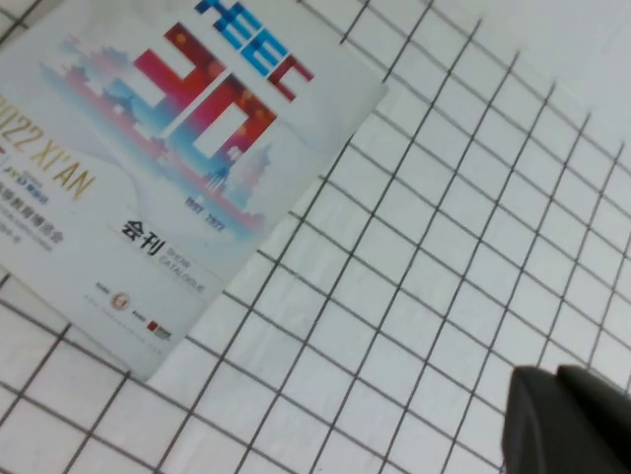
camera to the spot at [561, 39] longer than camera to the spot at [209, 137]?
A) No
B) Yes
B
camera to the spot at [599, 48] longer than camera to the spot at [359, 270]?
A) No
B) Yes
B
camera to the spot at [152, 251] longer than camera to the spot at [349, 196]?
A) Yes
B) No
B
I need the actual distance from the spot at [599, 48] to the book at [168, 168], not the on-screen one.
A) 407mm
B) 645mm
A
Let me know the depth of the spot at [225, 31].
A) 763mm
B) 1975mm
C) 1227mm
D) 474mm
D
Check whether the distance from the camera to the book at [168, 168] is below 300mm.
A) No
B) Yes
A
